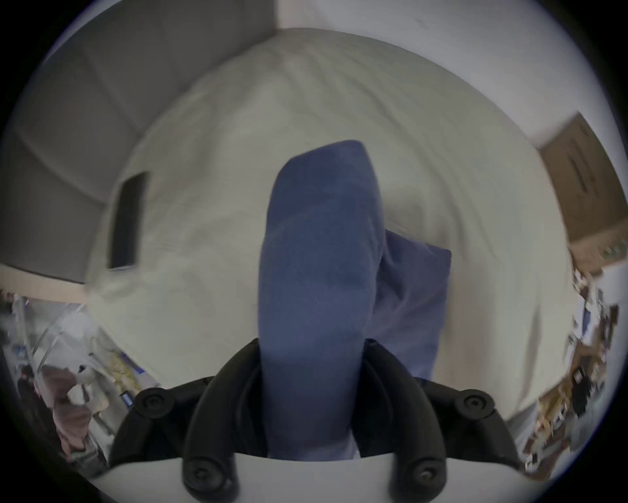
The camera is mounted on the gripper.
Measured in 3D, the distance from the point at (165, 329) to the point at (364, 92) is 0.482m.
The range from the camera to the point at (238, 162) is 0.207m.
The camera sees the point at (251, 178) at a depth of 0.203m.
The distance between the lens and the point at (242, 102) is 0.235m.
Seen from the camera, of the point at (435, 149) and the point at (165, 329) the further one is the point at (435, 149).
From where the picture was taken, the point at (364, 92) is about 0.252m away.
